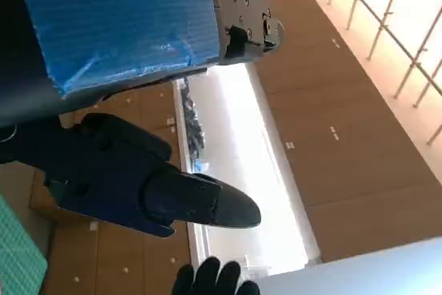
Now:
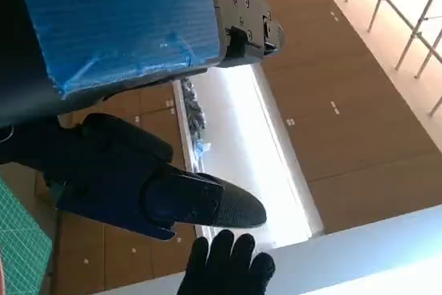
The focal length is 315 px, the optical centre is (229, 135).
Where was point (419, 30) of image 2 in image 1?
[418, 61]
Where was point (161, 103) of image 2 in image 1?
[162, 121]
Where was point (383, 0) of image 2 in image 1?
[383, 30]
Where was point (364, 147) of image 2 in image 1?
[362, 174]
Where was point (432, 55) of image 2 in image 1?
[430, 85]
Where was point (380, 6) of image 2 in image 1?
[381, 36]
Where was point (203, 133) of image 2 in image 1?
[202, 152]
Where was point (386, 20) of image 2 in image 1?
[386, 49]
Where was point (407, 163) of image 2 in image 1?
[405, 192]
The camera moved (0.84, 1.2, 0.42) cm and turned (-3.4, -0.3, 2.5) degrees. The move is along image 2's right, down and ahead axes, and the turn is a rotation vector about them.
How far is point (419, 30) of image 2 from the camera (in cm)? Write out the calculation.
In image 1: (418, 61)
Lens distortion: small
Without the rotation = (418, 61) rotated by (3.4, 0.3, -2.5) degrees = (420, 32)
Parallax in y = 32 - 30 = 2 px, too small to triangulate
Depth by eye ~ 284.0 cm
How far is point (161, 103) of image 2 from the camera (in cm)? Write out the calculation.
In image 1: (162, 121)
Lens distortion: small
Without the rotation = (162, 121) rotated by (3.4, 0.3, -2.5) degrees = (162, 105)
Parallax in y = 105 - 103 = 2 px, too small to triangulate
Depth by eye ~ 228.2 cm
